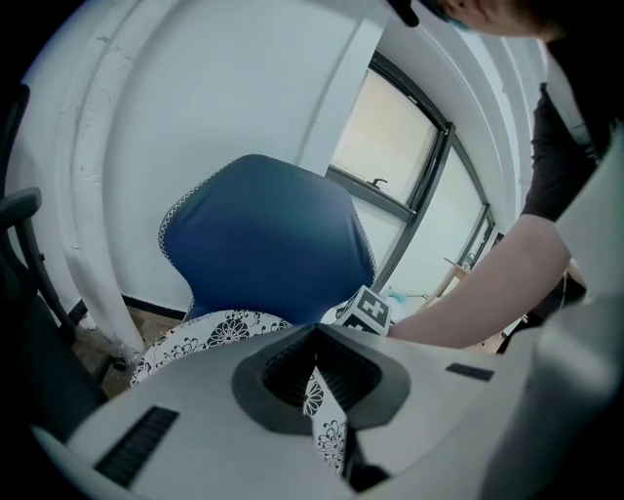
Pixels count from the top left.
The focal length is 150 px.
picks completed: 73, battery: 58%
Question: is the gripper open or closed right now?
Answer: I can't tell for sure from this view whether the gripper is open or closed.

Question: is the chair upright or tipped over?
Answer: The chair is upright.

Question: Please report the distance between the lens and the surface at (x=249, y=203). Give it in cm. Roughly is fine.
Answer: Approx. 27 cm

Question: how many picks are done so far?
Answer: 73 picks have been completed.

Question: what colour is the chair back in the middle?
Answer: dark blue

